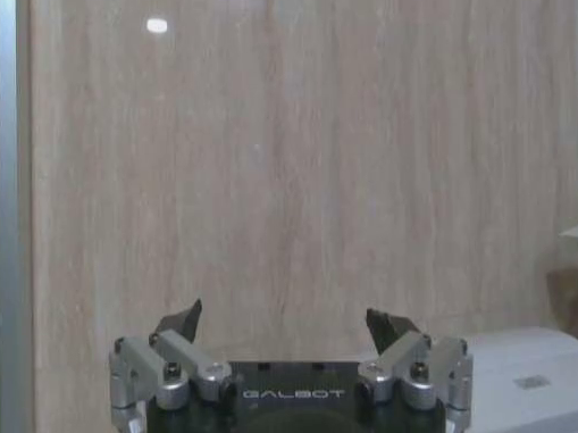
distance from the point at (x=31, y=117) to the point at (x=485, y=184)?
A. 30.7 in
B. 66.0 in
A.
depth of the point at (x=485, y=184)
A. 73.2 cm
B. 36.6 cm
A.
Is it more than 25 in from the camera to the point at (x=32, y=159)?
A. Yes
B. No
B.
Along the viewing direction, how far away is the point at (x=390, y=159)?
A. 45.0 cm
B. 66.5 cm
B.
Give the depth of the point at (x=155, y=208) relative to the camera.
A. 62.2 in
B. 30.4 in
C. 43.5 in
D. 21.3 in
D.
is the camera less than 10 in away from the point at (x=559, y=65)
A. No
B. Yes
A.
